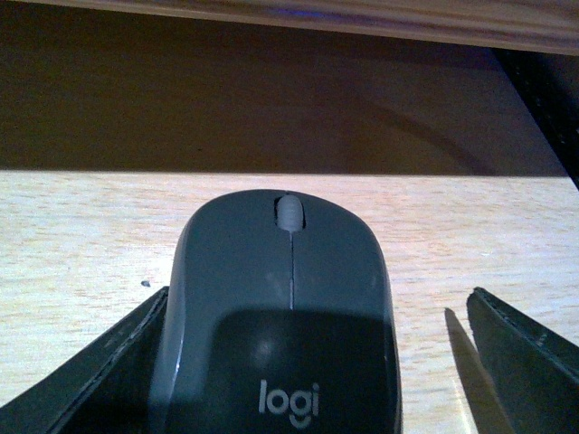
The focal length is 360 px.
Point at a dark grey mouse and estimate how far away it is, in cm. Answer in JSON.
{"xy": [280, 308], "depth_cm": 8.0}
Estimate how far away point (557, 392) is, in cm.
7.2
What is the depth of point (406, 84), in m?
0.180
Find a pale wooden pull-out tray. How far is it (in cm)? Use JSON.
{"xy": [80, 226], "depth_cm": 11.3}
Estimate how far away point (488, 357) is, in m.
0.091
